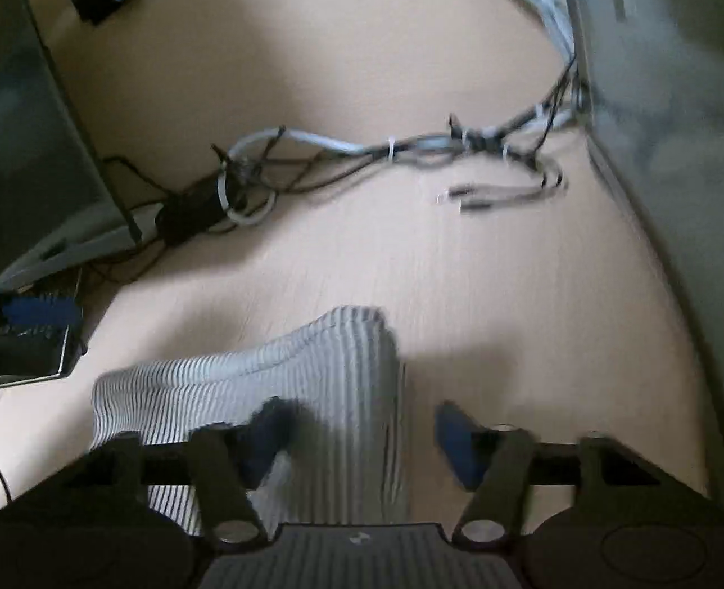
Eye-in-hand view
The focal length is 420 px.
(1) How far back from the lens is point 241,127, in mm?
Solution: 430 millimeters
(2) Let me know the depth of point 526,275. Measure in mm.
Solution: 260 millimeters
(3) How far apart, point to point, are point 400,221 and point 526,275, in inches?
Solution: 4.8 inches
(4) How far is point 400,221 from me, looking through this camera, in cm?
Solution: 34.5 centimeters
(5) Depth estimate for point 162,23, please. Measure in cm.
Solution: 34.6 centimeters
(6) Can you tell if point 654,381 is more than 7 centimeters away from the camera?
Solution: Yep
